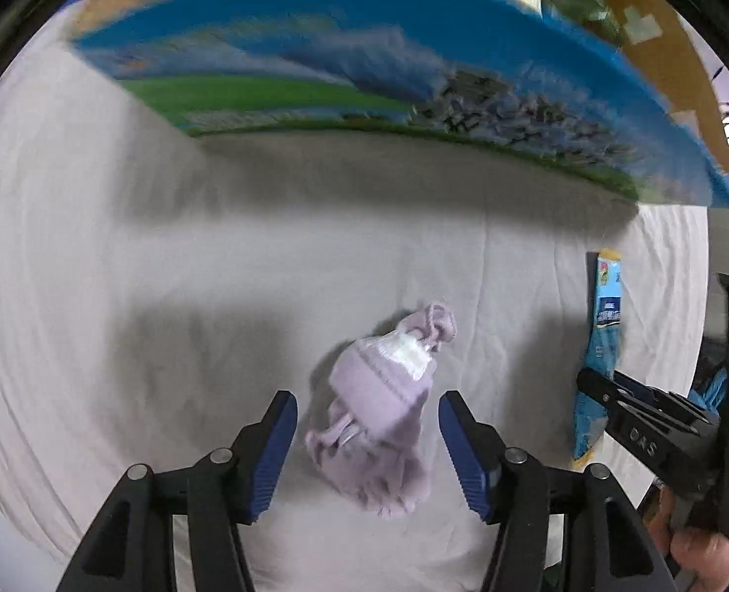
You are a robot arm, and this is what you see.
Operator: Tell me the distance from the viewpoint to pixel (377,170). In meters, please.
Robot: 0.133 m, roughly.
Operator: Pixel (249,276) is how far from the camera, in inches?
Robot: Somewhere near 5.2 in.
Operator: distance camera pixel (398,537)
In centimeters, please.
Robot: It's about 16.3 cm away.
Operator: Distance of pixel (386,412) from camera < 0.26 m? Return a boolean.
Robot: true
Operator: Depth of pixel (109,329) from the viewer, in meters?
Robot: The camera is 0.122 m from pixel (109,329).
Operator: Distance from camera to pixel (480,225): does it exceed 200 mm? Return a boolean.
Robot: false
